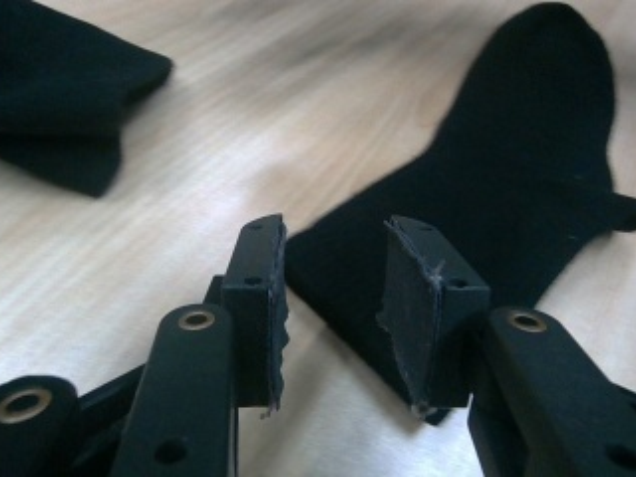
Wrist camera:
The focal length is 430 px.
From the camera, how far is the flat black sock at (513, 189)? Answer "N/A" if you can't see it.
Answer: 188 millimeters
Which object lies further away from the lens, point (428, 72) or point (539, 263)?
Answer: point (428, 72)
